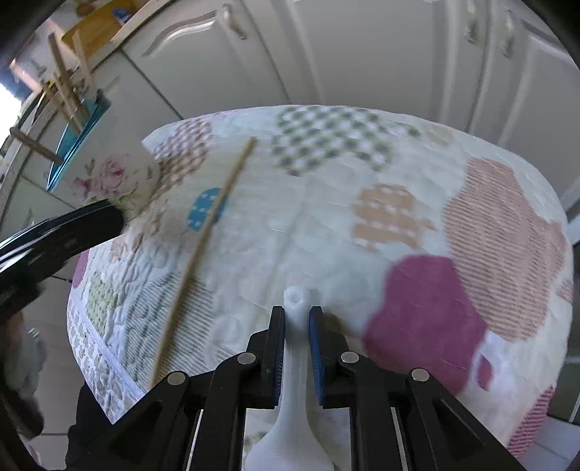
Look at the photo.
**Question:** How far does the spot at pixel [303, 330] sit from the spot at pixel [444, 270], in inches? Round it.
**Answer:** 4 inches

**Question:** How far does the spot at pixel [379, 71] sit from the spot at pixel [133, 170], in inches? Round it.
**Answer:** 18 inches

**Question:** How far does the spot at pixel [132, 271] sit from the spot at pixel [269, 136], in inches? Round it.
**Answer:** 7 inches

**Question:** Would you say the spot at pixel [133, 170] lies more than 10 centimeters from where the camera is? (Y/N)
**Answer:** Y

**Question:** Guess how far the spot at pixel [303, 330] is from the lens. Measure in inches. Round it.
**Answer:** 5 inches

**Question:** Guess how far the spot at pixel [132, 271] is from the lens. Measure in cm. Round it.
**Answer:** 19 centimeters

